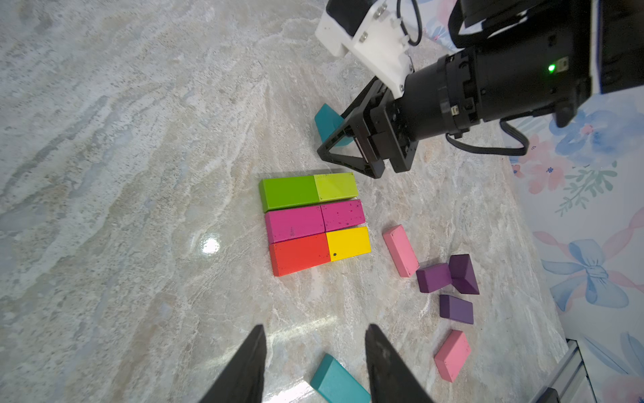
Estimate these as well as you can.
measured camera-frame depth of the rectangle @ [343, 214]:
26 cm.
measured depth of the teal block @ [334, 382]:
21 cm.
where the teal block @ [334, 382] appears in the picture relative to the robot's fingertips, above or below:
Below.
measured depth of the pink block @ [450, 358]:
30 cm.
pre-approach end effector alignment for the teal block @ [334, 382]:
Right 2 cm, down 15 cm.
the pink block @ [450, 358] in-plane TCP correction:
Right 18 cm, down 22 cm.
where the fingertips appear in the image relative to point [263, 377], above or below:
Above.
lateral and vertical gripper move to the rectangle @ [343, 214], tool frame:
Right 3 cm, down 4 cm.
